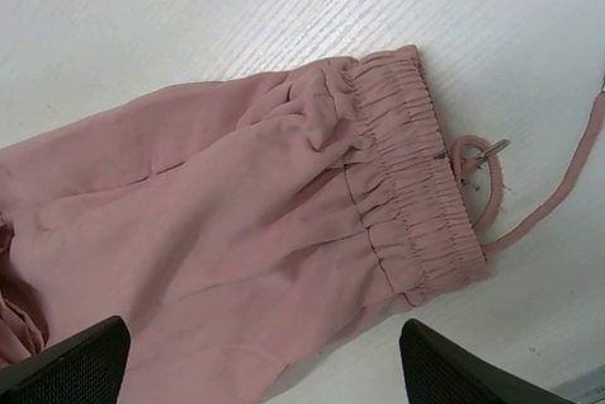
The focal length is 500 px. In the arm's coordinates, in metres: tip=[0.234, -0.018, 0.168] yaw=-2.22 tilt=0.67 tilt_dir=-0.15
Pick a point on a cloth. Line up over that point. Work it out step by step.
Cloth: pixel (255, 217)
Where the gripper would land: (354, 237)
Gap right in the picture ≈ -0.050 m
Gap up in the picture ≈ 0.008 m
Picture right, in the arm's axes = (cos(yaw), sin(yaw)) = (cos(-2.22), sin(-2.22)) = (-0.605, -0.797)
Picture up, in the arm's axes = (-sin(yaw), cos(yaw)) = (0.797, -0.605)
Move = gap right × picture right + gap up × picture up = -0.050 × (-0.605, -0.797) + 0.008 × (0.797, -0.605) = (0.037, 0.035) m
Target = tip + move = (0.234, -0.018) + (0.037, 0.035) = (0.271, 0.017) m
Distance to move = √(0.037² + 0.035²) = 0.051 m
Already lined up (within 0.02 m)? 0.051 ≥ 0.02, so no
